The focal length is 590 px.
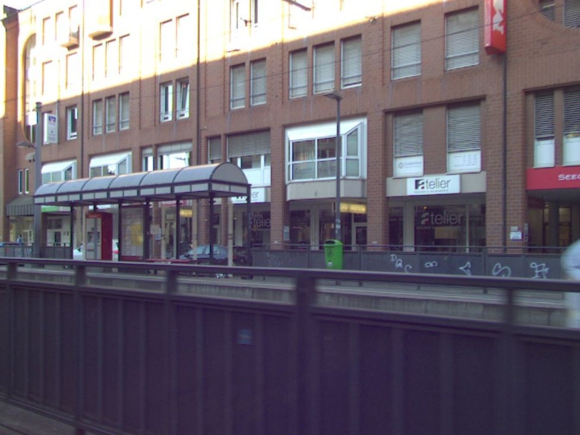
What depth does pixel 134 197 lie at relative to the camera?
16522 mm

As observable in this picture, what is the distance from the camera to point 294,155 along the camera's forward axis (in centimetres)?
2664

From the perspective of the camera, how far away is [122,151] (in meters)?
33.4

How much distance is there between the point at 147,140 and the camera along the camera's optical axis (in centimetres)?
3194

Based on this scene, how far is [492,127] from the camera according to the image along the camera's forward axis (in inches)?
852

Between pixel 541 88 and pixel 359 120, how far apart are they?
6.81 metres

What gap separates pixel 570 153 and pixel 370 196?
23.2ft

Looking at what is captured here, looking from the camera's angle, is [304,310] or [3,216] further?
[3,216]

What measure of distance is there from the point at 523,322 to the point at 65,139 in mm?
32684

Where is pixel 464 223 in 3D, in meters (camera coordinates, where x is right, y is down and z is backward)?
(7.15, 0.24, -25.45)

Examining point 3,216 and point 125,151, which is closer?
point 125,151

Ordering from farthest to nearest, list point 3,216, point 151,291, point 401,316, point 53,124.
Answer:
point 3,216
point 53,124
point 151,291
point 401,316

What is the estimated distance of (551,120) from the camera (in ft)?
68.9

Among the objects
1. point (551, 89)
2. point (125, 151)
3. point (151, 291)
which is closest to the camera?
point (151, 291)

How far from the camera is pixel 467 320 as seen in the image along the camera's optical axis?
10.4 metres

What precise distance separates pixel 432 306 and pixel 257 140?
18.4 metres

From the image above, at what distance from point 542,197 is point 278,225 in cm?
1063

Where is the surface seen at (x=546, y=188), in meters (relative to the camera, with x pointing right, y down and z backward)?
(8.52, -0.94, -20.90)

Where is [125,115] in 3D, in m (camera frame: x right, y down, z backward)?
(-9.49, -5.76, -33.56)

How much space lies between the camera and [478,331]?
9314 millimetres

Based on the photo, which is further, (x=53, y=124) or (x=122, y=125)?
(x=53, y=124)

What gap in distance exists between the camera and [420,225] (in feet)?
87.1

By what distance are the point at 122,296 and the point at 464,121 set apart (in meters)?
14.3
